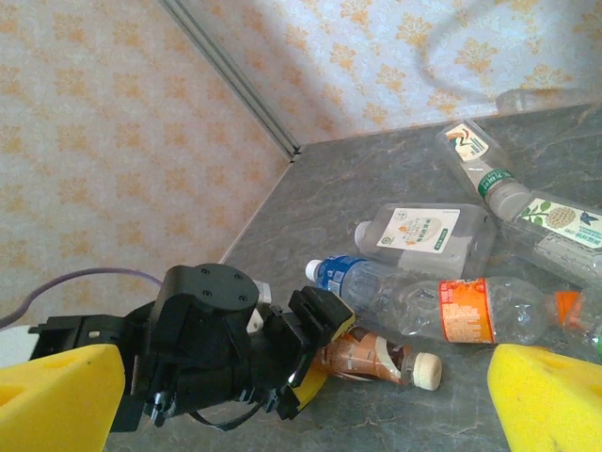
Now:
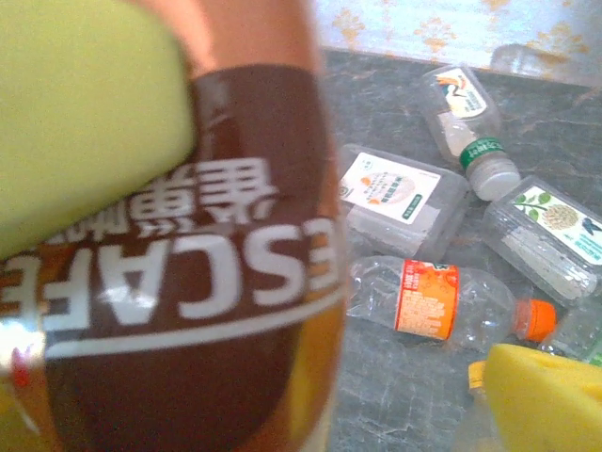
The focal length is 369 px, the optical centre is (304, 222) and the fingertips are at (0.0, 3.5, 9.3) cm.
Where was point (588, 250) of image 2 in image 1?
[588, 238]
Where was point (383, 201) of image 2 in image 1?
[418, 240]
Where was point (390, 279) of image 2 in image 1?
[429, 298]
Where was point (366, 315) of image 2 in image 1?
[419, 332]
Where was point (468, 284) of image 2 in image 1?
[494, 288]
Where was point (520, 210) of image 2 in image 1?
[527, 220]
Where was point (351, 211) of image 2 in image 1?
[395, 254]
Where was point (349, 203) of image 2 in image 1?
[392, 249]
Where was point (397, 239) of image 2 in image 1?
[436, 268]
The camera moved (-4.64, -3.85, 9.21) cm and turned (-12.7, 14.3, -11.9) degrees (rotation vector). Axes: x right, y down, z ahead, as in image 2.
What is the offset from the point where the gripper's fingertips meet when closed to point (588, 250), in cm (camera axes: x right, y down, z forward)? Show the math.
Match in image 1: (588, 238)
Lens distortion: small
With the camera's turn undone = (588, 238) rotated by (12.7, -14.3, 11.9) degrees = (463, 201)
Shift in x = 463 - 588 = -125 px
Pixels from centre = 463 - 304 = 159 px
Depth = (focal length * move right - pixels from centre * move ahead) / shift = (369 * (-4.64) - 159 * 9.21) / (-125) = (-1712.16 - 1464.39) / (-125) = -3176.55 / (-125) = 25.4 cm
Right of the camera: about 19.8 cm
Down from the camera: about 1.9 cm
Offset = (right, down, depth) - fingertips = (19.8, 1.9, 25.4) - (0.0, 3.5, 9.3) = (19.8, -1.6, 16.1) cm
Between the fingers? no
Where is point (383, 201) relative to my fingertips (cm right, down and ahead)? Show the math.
Match in image 1: (418, 240)
Lens distortion: small
With the camera's turn undone = (418, 240) rotated by (12.7, -14.3, 11.9) degrees = (326, 172)
Shift in x = 326 - 383 = -57 px
Pixels from centre = 326 - 304 = 22 px
Depth = (focal length * move right - pixels from centre * move ahead) / shift = (369 * (-4.64) - 22 * 9.21) / (-57) = (-1712.16 - 202.62) / (-57) = -1914.78 / (-57) = 33.6 cm
Right of the camera = (x - centre x) * depth / focal length = (383 - 304) * 33.6 / 369 = 7.2 cm
Down from the camera = (y - centre y) * depth / focal length = (201 - 222) * 33.6 / 369 = -1.9 cm
Offset = (right, down, depth) - fingertips = (7.2, -1.9, 33.6) - (0.0, 3.5, 9.3) = (7.2, -5.4, 24.3) cm
Between the fingers? no
